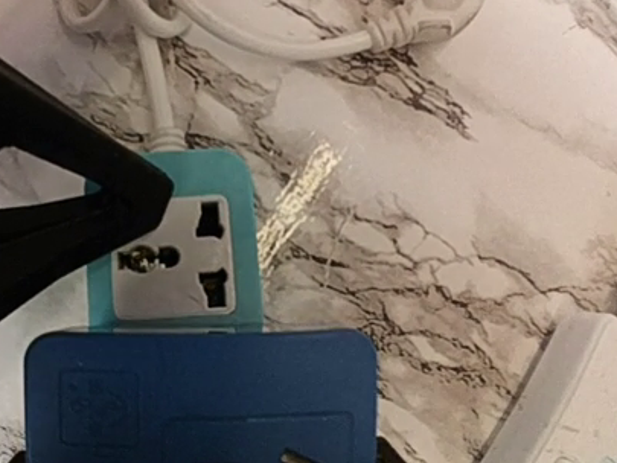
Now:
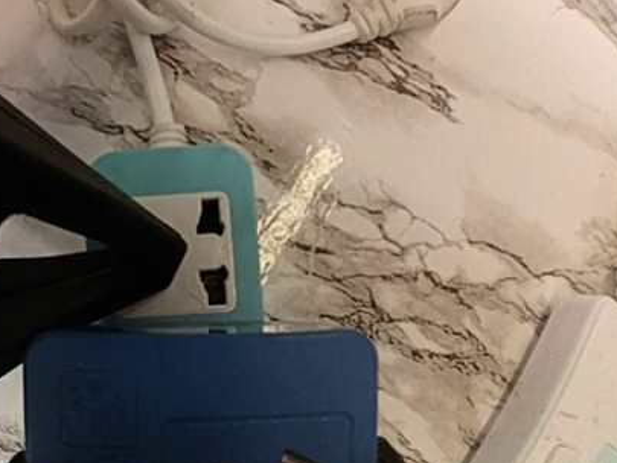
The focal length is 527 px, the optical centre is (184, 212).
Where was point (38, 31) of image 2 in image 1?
[57, 34]
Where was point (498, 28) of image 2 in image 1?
[513, 46]
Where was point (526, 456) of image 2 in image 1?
out of view
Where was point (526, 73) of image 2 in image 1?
[538, 92]
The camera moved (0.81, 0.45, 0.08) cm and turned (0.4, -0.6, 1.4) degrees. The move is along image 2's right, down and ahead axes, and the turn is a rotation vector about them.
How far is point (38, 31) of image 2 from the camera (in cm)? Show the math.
Match in image 1: (57, 34)
Lens distortion: too large to triangulate
Estimated depth ~ 19.2 cm
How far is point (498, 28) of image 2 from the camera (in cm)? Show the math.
Match in image 1: (513, 46)
Lens distortion: too large to triangulate
Estimated depth ~ 18.9 cm
